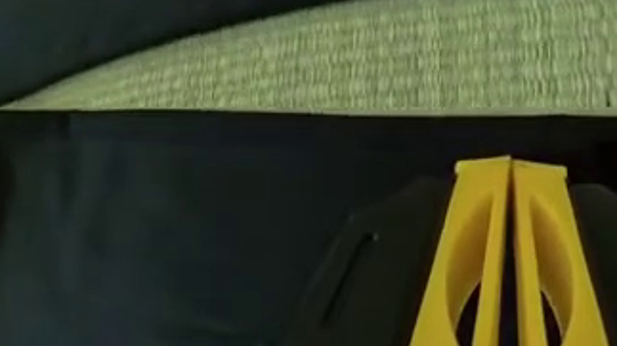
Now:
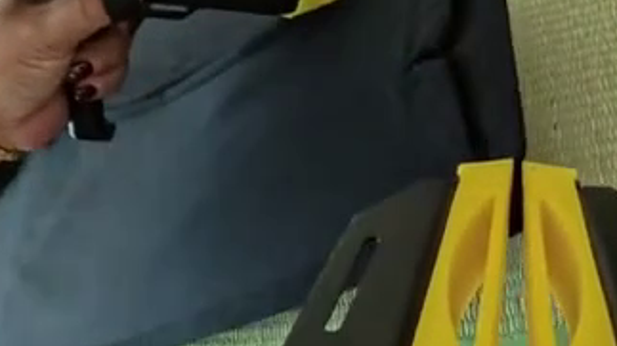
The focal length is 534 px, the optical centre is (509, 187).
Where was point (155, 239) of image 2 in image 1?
[88, 345]
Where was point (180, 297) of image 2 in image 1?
out of view
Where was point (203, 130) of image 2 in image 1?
[133, 182]
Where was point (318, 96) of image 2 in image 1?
[318, 169]
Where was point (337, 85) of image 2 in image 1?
[351, 156]
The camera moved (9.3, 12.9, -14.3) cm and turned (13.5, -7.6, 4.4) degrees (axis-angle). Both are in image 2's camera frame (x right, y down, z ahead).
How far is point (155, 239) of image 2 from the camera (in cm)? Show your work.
In image 1: (88, 345)
Lens distortion: too large to triangulate
Depth ≈ 39.8 cm
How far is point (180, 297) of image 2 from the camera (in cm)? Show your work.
In image 1: out of view, so can't triangulate
Depth ≈ 36.6 cm
